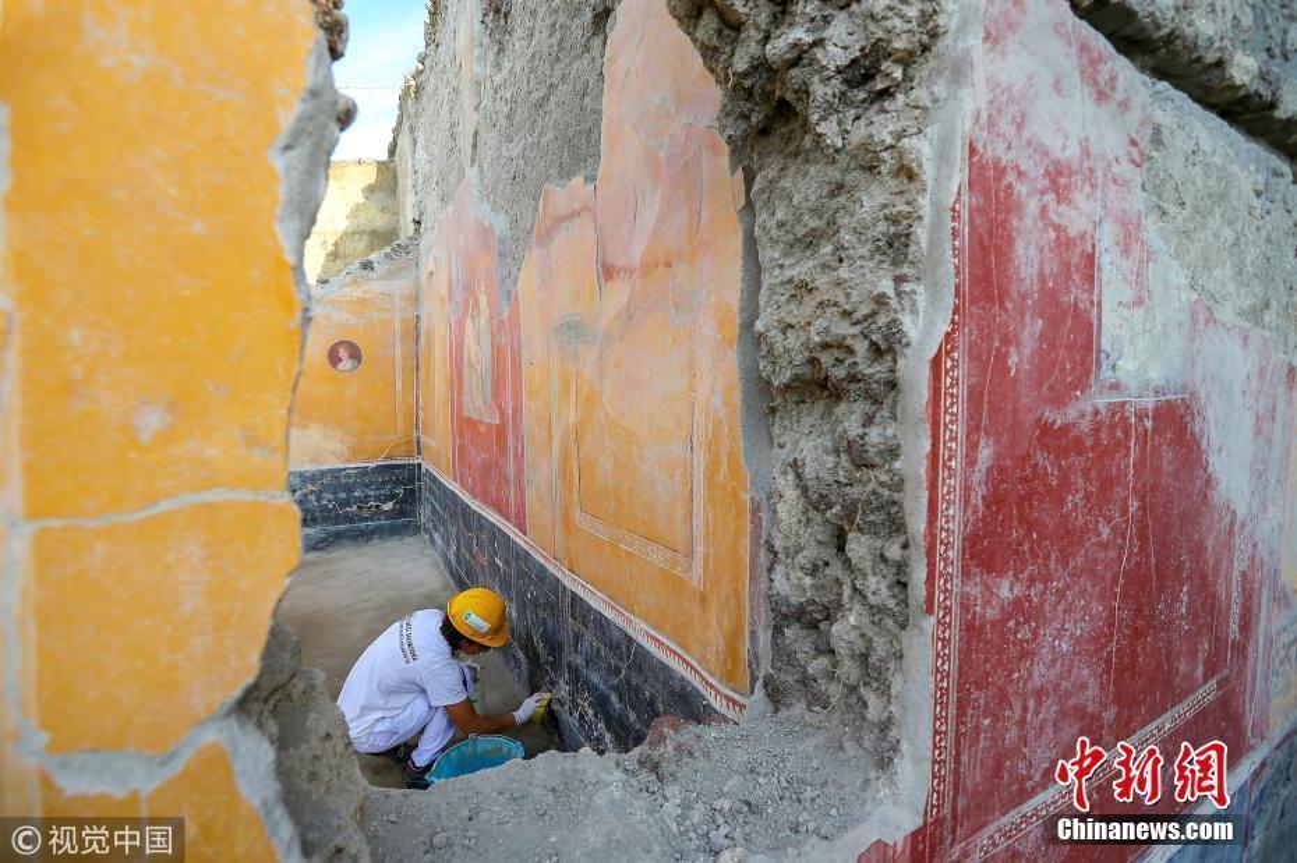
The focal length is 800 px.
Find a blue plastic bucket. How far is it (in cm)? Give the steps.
Pixel: (474, 757)
Edges: (428, 771), (520, 743)
Size in the image = √((520 − 428)² + (771 − 743)²) = 96 px
True size ≈ 33.0 cm
Depth = focal length × true size ÷ size in the image = 800 × 33.0 ÷ 96 = 275.0 cm
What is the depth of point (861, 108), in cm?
160.3
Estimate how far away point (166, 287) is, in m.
1.151
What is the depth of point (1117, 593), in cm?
187.9
